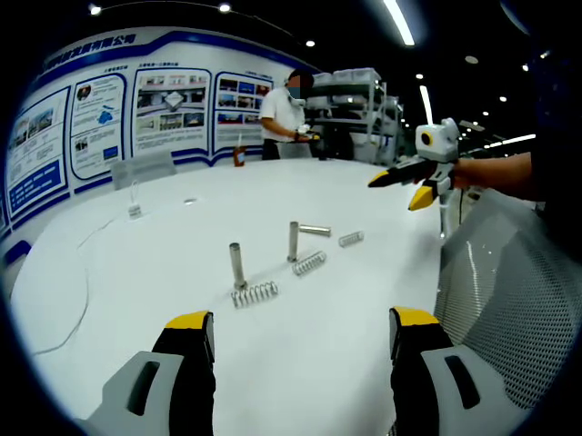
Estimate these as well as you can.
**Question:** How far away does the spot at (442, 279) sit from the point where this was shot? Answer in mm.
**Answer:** 253

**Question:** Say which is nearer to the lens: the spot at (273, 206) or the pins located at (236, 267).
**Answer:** pins located at (236, 267)

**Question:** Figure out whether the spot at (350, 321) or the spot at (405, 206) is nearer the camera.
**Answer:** spot at (350, 321)

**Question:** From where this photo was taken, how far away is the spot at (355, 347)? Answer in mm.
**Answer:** 147

